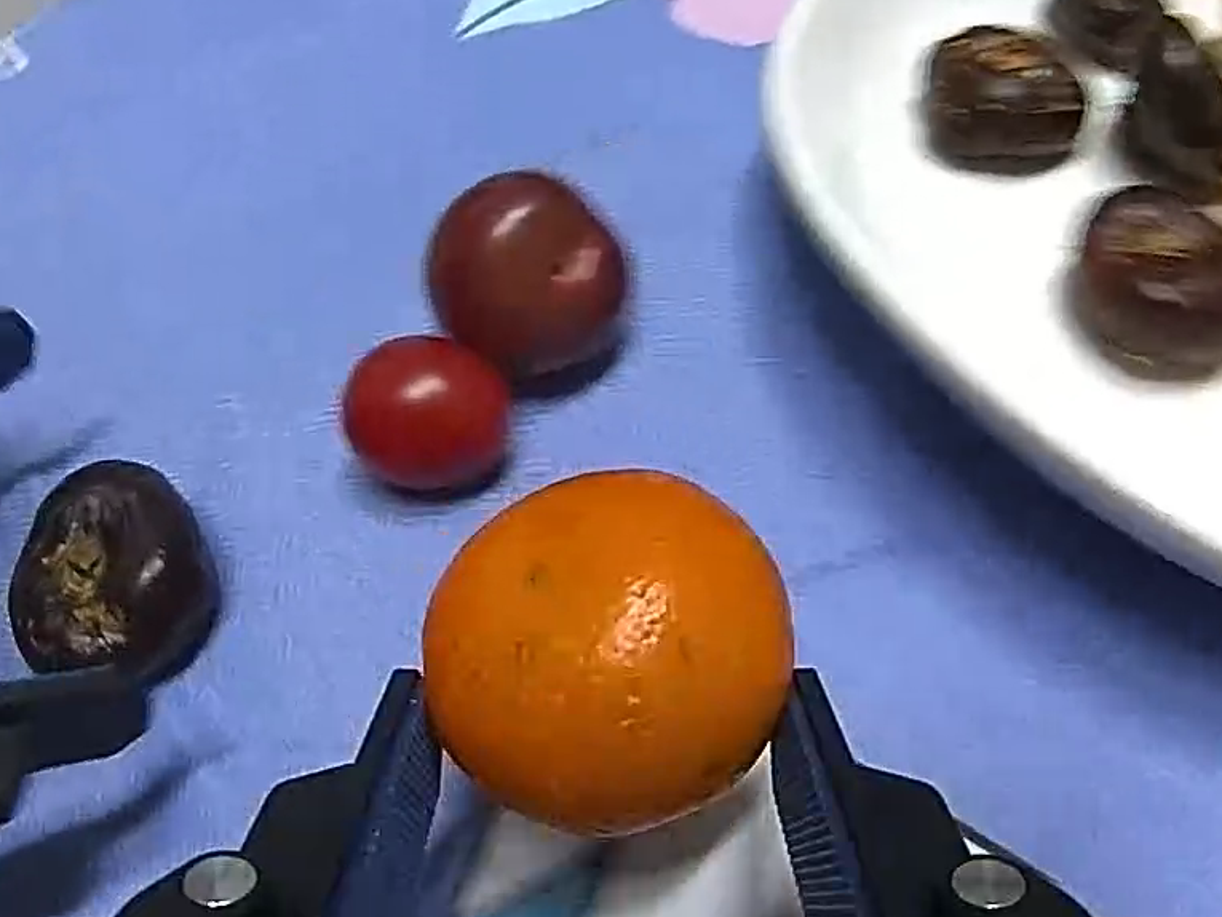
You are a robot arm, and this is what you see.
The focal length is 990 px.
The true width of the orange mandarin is 4.2 cm.
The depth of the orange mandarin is 10.1 cm.
